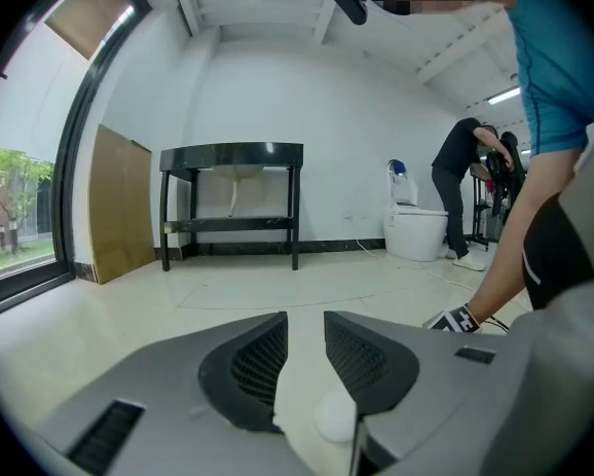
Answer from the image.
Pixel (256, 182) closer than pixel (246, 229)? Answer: No.
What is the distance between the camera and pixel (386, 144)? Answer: Approx. 5.1 feet.
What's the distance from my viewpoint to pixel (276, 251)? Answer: Approx. 5.1 feet.
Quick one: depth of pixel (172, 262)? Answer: Approx. 3.8 feet.
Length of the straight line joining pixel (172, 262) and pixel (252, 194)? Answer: Approx. 3.1 feet.
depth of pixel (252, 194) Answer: Approx. 4.6 feet.
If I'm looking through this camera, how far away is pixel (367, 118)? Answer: Approx. 4.8 feet.
